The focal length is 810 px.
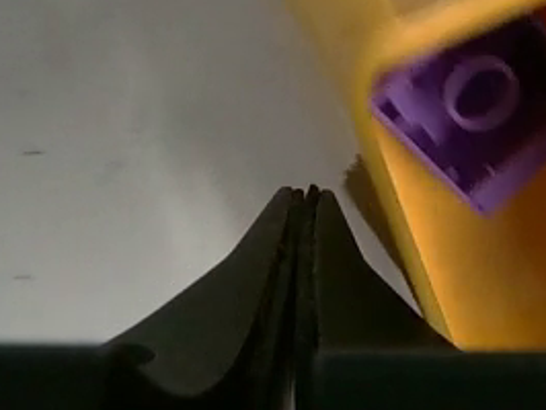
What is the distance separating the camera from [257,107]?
0.272 metres

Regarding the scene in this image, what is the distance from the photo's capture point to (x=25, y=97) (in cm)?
25.6

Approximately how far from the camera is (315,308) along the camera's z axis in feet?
0.298

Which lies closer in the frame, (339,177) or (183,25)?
(183,25)

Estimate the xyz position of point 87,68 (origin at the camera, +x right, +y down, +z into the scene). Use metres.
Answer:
(-0.058, -0.043, 0.254)

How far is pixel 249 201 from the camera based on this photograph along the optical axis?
0.294 meters

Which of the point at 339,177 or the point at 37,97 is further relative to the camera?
the point at 339,177

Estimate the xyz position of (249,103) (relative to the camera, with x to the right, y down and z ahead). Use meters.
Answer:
(-0.008, -0.035, 0.271)

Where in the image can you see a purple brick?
(487,105)

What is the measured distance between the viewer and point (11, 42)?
24.5 cm

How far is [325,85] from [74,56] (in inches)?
3.19

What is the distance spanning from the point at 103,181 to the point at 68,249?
0.099 ft

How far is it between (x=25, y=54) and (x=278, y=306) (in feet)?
0.593

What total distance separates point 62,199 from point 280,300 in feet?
0.649

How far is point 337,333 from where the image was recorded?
83 millimetres

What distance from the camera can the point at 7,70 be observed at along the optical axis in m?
0.250

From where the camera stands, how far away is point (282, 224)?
12.2 cm
